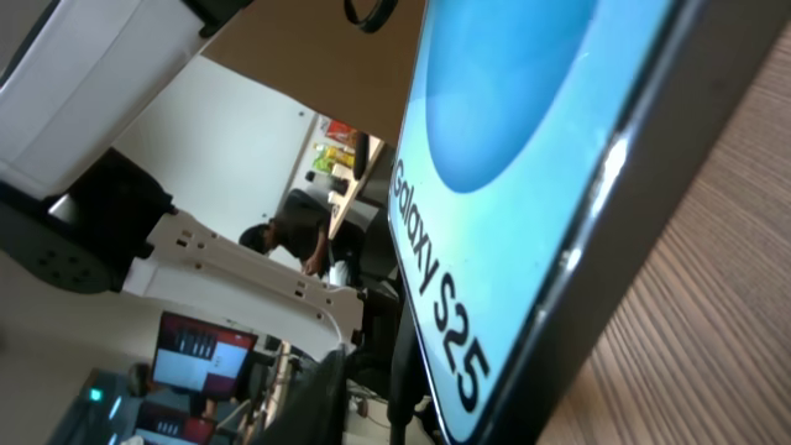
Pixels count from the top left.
sideways offset of the phone near (519, 124) from fingertips (cm; positive means right): 1.4
